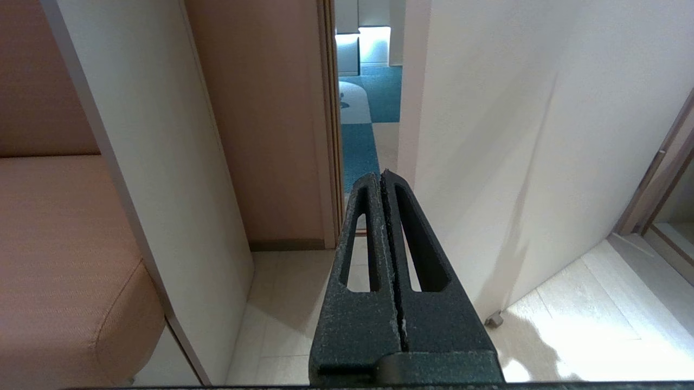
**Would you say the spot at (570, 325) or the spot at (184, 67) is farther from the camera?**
the spot at (570, 325)

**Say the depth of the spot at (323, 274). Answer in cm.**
112.6cm

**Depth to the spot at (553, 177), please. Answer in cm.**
72.2cm

